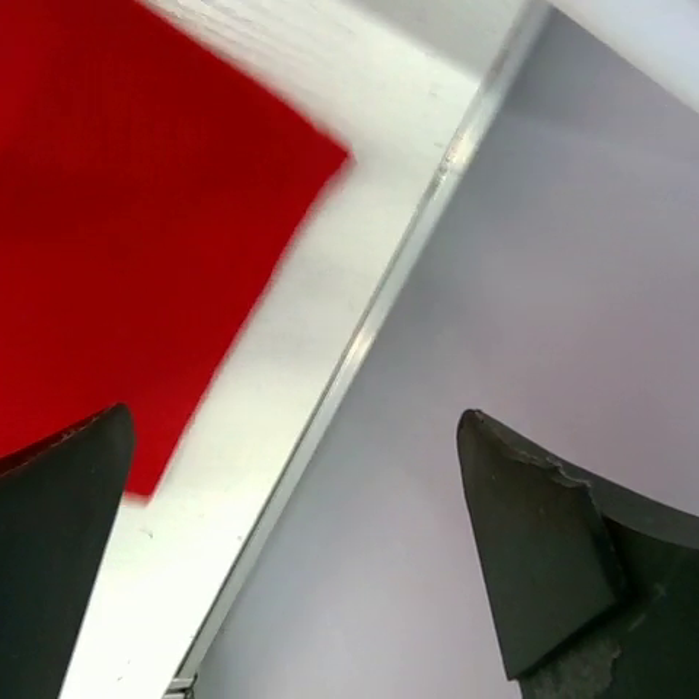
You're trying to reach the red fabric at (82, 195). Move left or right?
Left!
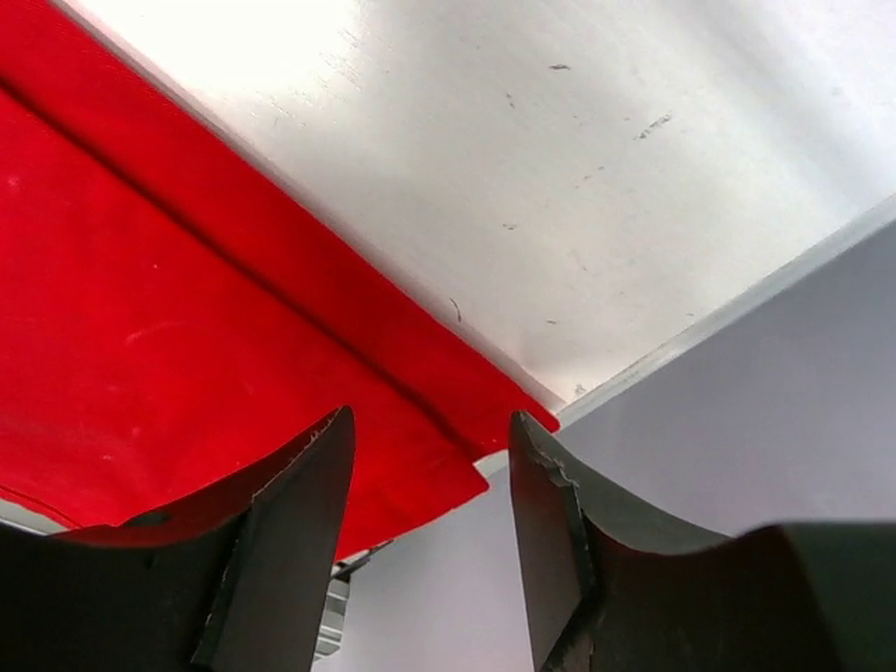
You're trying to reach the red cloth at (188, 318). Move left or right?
Left!
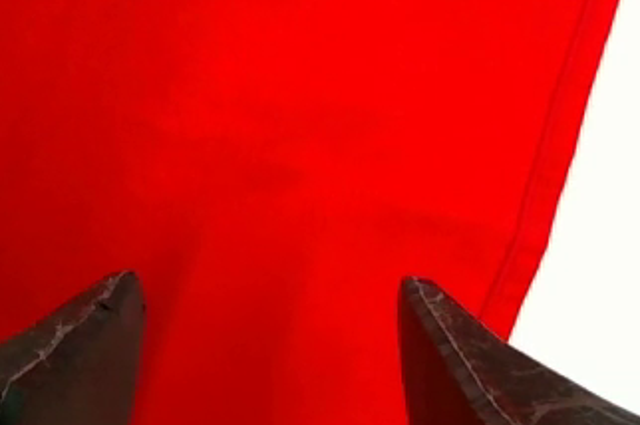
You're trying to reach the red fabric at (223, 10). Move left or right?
Left!
